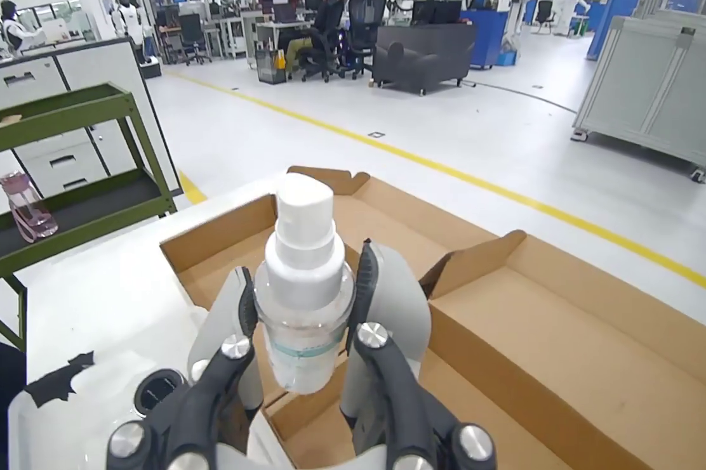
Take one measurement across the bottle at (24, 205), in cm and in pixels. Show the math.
Actual size ≈ 9.3 cm
Opposite edges: (12, 212), (40, 198)
Size in the image = √((40 - 12)² + (212 - 198)²) = 31 px
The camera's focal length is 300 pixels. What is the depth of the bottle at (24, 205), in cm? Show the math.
Depth = focal length · actual size / size in the image = 300 · 9.3 / 31 = 90.0 cm
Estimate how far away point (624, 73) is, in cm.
157.6
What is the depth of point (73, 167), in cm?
158.0
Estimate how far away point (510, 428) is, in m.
0.29
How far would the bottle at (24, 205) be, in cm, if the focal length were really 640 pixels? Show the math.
Depth = focal length · actual size / size in the image = 640 · 9.3 / 31 = 192.0 cm
